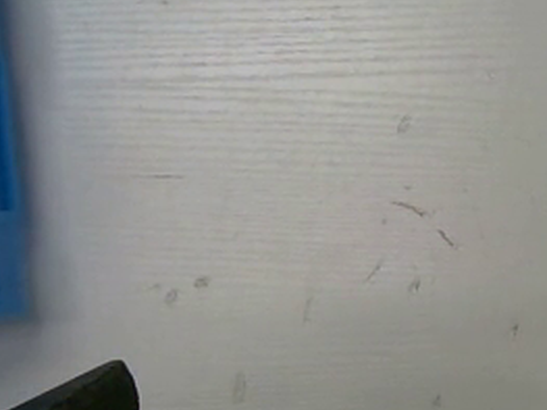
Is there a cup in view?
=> No, there's no cup.
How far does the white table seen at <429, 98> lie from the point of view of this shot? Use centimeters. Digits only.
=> 38.4
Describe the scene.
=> A pale, whitish surface with faint grain lines fills most of the view, marked by scattered dark scuffs and scratches. Part of a blue object shows along the left edge. A dark, blunt-ended shape, probably a gripper finger, pokes in at the bottom left.
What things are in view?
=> A scuffed whitish surface, part of a blue object, and a dark shape that is likely a gripper finger.
